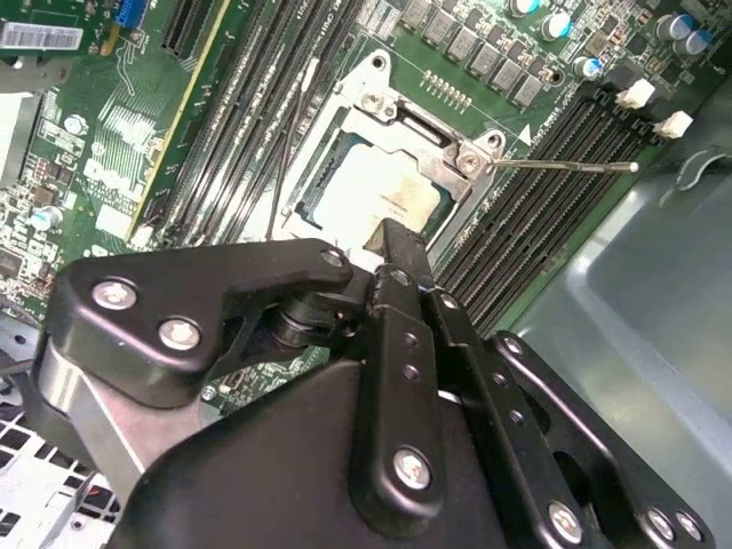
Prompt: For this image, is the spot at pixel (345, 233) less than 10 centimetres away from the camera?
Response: No

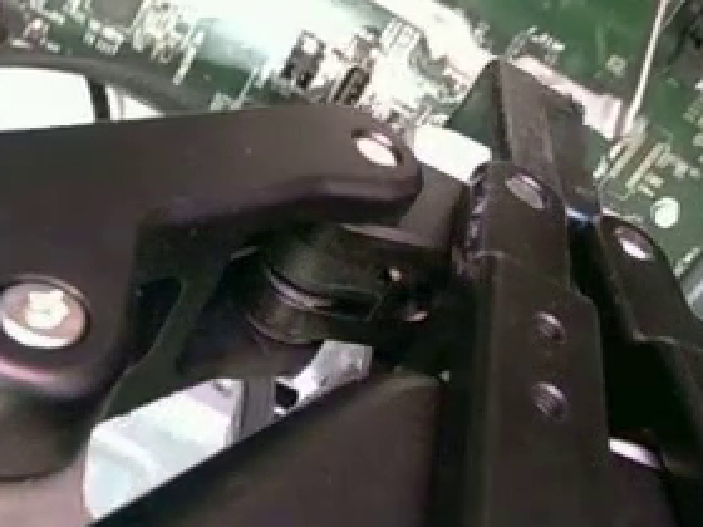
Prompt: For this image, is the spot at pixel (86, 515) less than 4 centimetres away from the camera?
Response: No

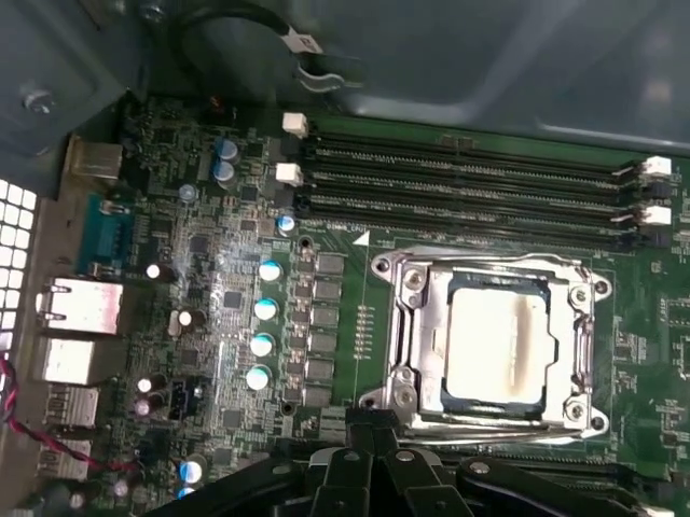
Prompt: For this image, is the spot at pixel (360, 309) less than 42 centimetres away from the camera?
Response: Yes

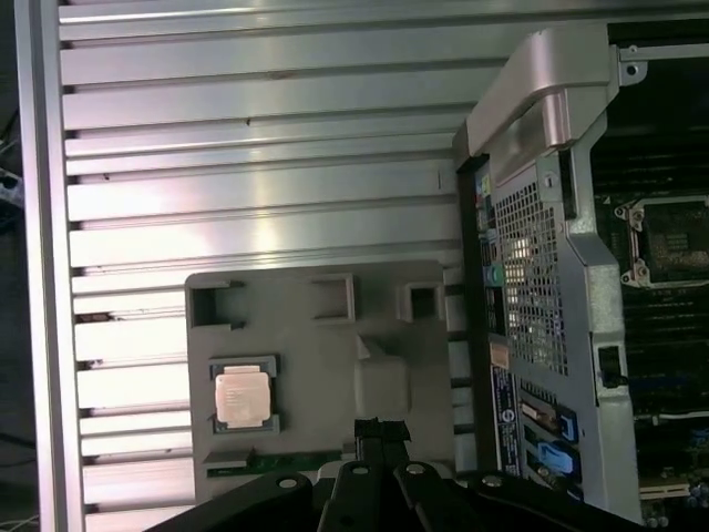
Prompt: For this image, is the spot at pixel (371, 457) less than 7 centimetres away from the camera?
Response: No

